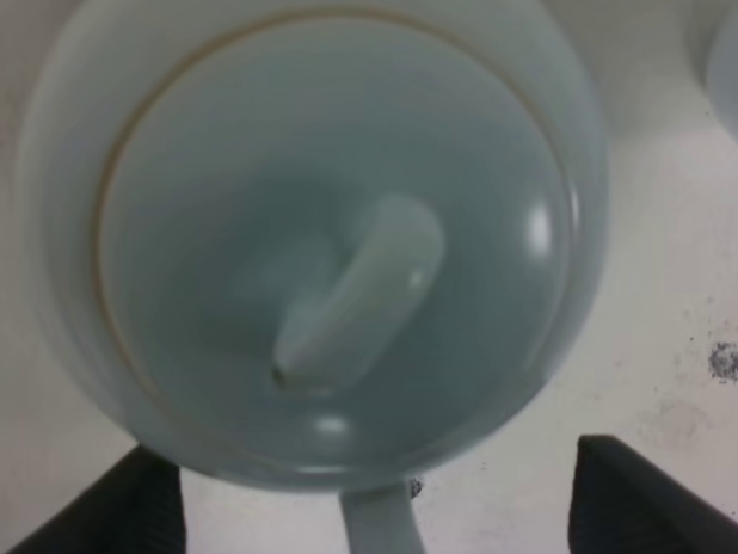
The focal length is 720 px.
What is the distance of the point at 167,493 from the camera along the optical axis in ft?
0.350

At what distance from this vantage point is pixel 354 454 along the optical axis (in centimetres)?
7.9

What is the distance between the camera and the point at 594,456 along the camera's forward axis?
0.113 m

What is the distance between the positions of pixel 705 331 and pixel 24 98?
150mm

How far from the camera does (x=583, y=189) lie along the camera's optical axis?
15.0cm

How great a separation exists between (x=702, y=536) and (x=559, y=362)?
77 millimetres

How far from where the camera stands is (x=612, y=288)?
160mm

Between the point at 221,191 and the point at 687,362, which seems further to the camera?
the point at 687,362

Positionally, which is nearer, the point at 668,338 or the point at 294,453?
the point at 294,453

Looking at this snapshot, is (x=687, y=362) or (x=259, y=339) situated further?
(x=687, y=362)

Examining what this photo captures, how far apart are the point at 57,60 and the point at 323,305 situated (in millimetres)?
88

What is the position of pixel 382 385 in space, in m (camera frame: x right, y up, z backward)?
(0.001, -0.011, -0.073)

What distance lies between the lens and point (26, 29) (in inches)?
4.99

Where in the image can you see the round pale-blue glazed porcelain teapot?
[328, 227]

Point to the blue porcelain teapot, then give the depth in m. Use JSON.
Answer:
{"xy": [222, 204], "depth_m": 0.067}

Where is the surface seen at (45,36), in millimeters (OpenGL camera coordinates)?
(-56, 42, -128)

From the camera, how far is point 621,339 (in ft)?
0.540

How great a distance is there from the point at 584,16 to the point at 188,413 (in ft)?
0.356

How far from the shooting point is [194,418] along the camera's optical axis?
75 mm
